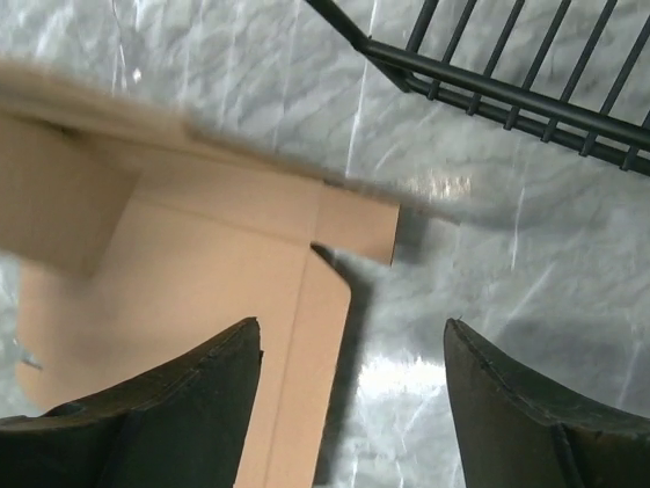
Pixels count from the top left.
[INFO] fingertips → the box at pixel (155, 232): 157 mm
